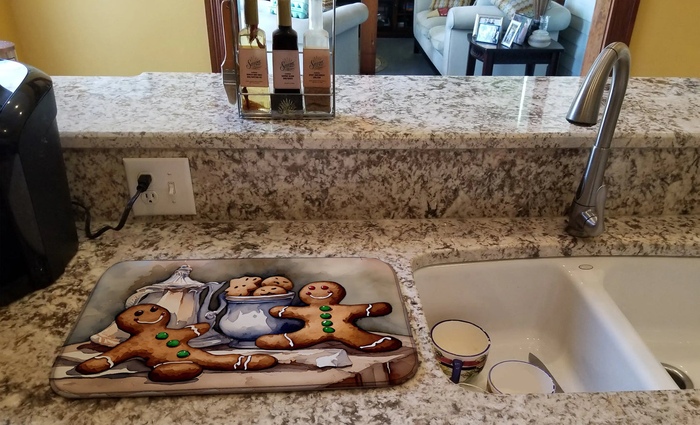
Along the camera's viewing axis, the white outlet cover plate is 114 cm out.
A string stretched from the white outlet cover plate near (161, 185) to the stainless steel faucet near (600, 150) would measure 69 cm.
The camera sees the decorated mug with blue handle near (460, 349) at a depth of 114 cm.
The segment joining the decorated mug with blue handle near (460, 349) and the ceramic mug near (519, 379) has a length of 10 cm.
